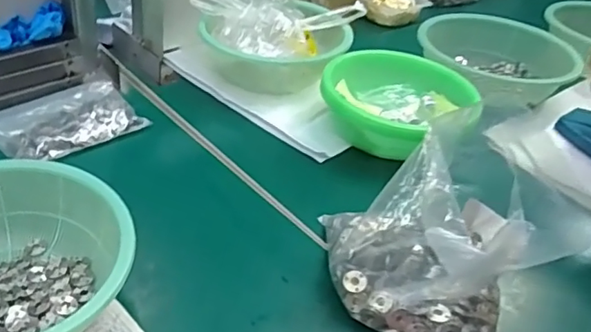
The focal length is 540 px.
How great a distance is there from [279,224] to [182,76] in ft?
0.953

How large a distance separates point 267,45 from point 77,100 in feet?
0.739

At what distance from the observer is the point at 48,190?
419mm

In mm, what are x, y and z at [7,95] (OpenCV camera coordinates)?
(-326, -81, 578)

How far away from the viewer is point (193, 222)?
0.488m

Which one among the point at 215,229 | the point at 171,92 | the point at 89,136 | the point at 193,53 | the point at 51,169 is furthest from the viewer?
the point at 193,53

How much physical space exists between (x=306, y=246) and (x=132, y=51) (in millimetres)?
375

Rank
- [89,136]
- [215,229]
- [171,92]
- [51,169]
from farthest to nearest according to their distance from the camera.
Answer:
[171,92], [89,136], [215,229], [51,169]

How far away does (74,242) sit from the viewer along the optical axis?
42.3 cm

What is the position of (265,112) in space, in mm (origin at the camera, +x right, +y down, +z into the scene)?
(-38, -62, 647)

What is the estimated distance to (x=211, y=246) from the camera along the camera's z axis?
1.538 feet

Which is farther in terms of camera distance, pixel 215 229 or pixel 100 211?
pixel 215 229

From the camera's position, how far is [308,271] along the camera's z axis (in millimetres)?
458

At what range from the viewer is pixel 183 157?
55.8cm

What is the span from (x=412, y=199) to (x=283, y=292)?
129mm

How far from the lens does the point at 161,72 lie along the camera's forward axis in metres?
0.683

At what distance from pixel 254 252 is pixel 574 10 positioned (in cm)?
66.2

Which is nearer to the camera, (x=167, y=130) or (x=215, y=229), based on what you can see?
(x=215, y=229)

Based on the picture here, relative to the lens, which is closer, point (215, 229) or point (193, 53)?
point (215, 229)

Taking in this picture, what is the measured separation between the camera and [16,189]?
41.5 cm

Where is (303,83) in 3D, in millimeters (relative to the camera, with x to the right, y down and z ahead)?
(7, -98, 673)

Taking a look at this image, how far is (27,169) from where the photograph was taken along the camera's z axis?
409mm

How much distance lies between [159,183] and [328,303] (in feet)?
0.665
